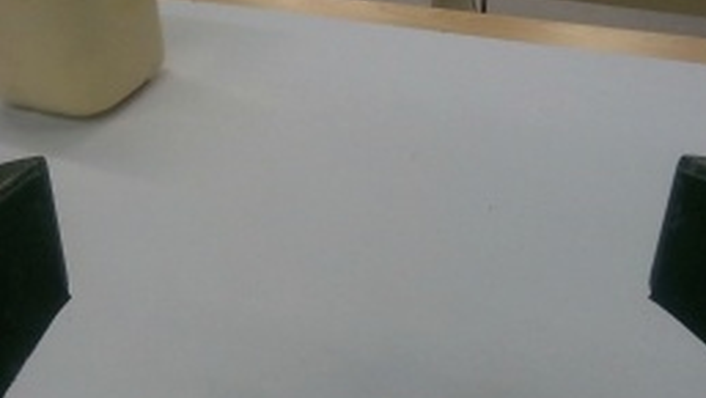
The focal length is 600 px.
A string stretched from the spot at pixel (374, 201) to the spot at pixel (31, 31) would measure 7.5 inches.
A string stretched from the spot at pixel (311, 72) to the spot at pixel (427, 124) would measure 3.6 inches.
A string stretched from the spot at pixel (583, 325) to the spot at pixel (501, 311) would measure 1.1 inches.
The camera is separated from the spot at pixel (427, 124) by 12.7 inches.
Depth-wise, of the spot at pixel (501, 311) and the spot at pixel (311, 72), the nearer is the spot at pixel (501, 311).
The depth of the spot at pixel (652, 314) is 8.6 inches.
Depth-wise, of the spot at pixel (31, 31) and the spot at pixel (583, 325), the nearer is the spot at pixel (583, 325).
